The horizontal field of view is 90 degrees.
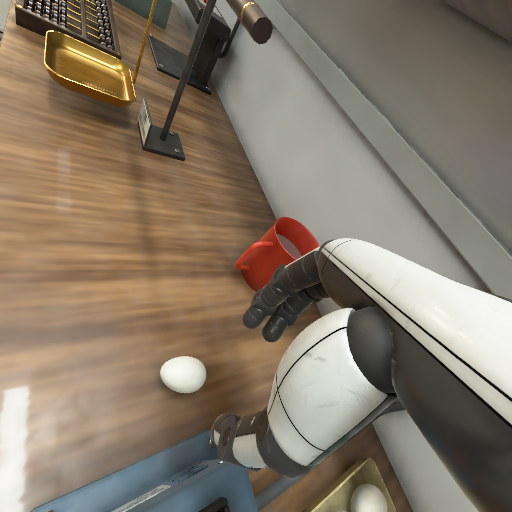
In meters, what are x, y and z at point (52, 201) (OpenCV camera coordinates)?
(-0.319, -0.085, 0.398)

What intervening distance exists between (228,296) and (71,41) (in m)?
0.621

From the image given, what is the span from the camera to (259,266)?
1.606ft

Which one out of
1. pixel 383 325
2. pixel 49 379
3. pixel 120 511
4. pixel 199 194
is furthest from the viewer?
pixel 199 194

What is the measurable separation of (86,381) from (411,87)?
0.686 m

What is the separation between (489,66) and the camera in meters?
0.383

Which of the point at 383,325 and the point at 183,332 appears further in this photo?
the point at 183,332

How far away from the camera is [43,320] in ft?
1.013

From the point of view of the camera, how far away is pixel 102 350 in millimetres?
325

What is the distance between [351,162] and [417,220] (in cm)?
19.2

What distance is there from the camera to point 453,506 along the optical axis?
402mm

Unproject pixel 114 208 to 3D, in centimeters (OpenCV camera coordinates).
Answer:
(-25.2, -8.5, 45.3)

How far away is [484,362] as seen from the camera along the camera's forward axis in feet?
0.207

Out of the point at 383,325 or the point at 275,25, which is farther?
the point at 275,25

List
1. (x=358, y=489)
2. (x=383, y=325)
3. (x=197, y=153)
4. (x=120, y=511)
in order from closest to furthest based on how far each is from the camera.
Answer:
(x=383, y=325) < (x=120, y=511) < (x=358, y=489) < (x=197, y=153)

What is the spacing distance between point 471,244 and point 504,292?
0.076m

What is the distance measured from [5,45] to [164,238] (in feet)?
1.767

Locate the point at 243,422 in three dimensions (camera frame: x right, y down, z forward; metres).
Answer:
(-0.007, 0.095, 0.145)

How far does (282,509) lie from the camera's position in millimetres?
336

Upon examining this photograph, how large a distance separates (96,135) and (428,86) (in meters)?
0.640

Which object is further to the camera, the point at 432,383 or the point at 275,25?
the point at 275,25

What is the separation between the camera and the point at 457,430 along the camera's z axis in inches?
2.49

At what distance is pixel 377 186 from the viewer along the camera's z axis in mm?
510
